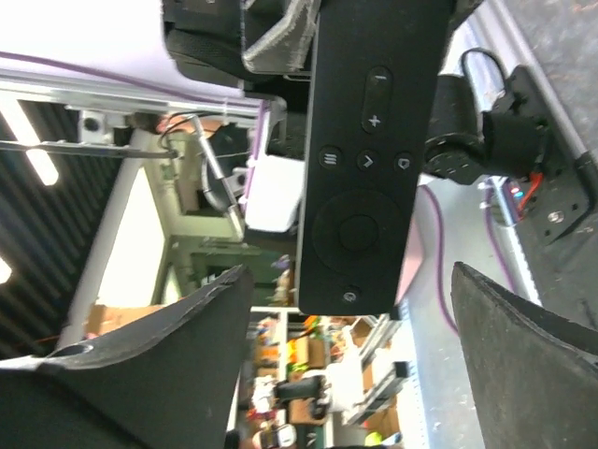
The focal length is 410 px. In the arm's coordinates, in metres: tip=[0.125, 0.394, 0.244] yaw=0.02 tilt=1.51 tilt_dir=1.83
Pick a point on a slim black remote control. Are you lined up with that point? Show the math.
Slim black remote control: pixel (363, 159)
Going straight down, the gripper lands: right of the picture
Gap right in the picture ≈ 0.036 m (measured in the arm's xy plane; from this camera angle, the point appears left of the landing spot)
Gap up in the picture ≈ 0.024 m
Picture right, in the arm's axes = (cos(yaw), sin(yaw)) = (cos(0.02), sin(0.02)) = (1.000, 0.020)
Picture up, in the arm's axes = (-sin(yaw), cos(yaw)) = (-0.020, 1.000)
Move = gap right × picture right + gap up × picture up = 0.036 × (1.000, 0.020) + 0.024 × (-0.020, 1.000) = (0.036, 0.025) m
New position = tip + move = (0.125, 0.394) + (0.036, 0.025) = (0.161, 0.419) m
Length of the move = √(0.036² + 0.025²) = 0.044 m
Lined up (within 0.02 m)? 0.044 ≥ 0.02, so no
